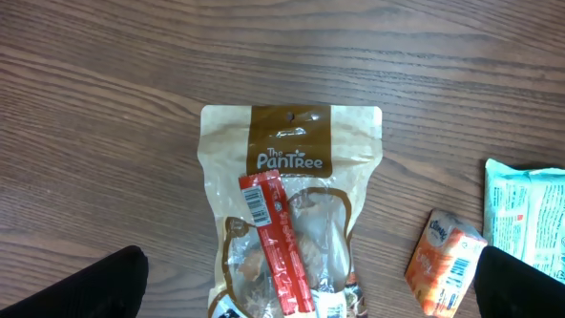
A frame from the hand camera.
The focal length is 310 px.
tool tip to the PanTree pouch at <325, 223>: 17.2 cm.
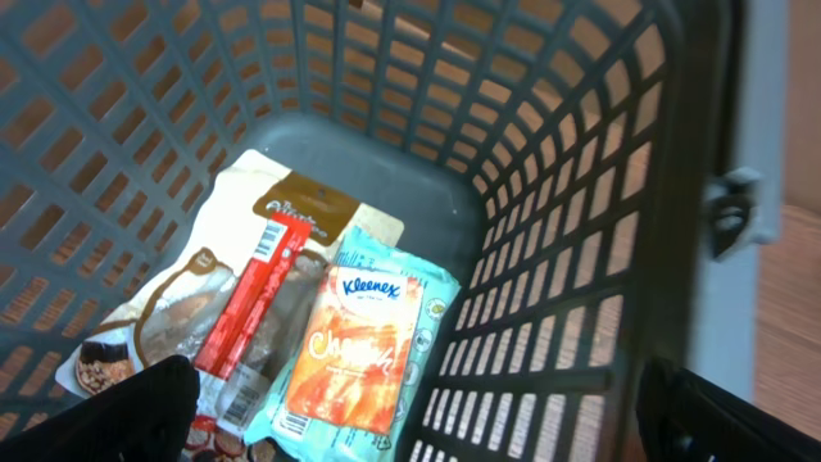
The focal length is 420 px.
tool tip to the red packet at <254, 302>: 22.8 cm.
